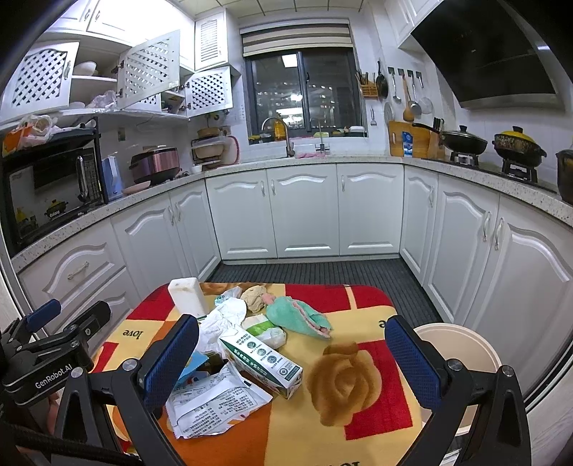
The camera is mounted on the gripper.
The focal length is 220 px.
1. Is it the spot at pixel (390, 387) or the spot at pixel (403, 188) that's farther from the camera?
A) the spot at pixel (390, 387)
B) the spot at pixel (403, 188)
B
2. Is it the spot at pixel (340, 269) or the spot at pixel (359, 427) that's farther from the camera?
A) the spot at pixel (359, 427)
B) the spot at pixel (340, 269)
B
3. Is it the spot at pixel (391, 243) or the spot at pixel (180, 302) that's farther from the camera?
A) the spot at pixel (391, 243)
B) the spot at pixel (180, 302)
A
